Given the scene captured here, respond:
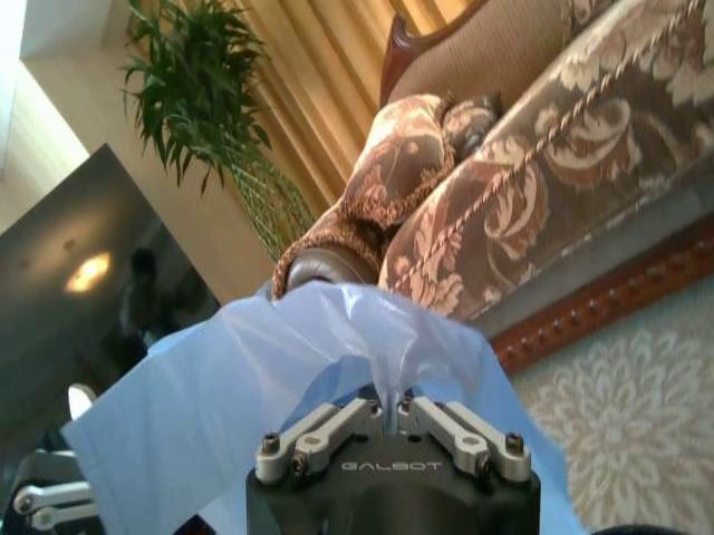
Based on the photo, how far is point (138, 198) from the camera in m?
2.172

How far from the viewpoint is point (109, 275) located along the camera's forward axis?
2025mm

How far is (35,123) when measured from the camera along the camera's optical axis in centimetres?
207.4

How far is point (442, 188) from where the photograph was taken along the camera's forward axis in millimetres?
858

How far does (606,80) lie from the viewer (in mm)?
609

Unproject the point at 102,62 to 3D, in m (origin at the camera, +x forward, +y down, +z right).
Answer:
(2.258, -0.997, -1.619)

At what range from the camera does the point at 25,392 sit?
1.741m

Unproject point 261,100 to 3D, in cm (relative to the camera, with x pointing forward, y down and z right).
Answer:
(268.2, -96.6, -73.0)

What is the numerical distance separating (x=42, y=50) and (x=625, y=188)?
9.185 feet

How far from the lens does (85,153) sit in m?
2.079

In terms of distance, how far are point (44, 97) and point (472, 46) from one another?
7.469 ft

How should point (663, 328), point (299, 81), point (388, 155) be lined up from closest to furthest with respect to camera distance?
1. point (663, 328)
2. point (388, 155)
3. point (299, 81)

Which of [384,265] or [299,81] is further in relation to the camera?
[299,81]

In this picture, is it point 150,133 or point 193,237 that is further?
point 193,237

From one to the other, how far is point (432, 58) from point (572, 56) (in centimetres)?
91.8

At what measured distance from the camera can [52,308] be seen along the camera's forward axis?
186.3 cm

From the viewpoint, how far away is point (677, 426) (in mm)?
640

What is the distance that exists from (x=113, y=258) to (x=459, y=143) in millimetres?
1944

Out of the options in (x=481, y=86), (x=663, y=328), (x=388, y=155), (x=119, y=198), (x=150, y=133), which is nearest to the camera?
(x=663, y=328)

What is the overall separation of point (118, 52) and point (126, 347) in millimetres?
1418

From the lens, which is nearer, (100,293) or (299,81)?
(100,293)

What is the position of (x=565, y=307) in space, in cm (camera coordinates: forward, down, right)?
(81.5, 5.5, 46.3)

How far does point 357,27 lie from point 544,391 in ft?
6.833
